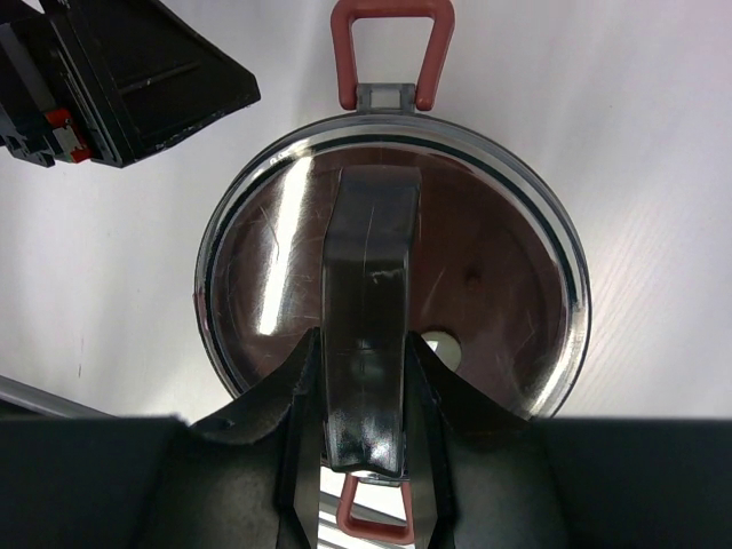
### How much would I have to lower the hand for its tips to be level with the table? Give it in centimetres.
19.3

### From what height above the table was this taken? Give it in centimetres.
32.2

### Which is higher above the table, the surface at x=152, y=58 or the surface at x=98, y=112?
surface at x=98, y=112

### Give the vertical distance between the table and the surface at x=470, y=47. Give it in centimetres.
0.0

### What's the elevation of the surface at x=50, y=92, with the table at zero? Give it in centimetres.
16.5

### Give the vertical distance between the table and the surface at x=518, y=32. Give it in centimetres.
0.0

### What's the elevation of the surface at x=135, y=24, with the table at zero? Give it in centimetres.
15.1

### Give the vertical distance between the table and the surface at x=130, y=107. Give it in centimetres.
16.2

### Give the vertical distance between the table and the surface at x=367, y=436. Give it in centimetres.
22.1

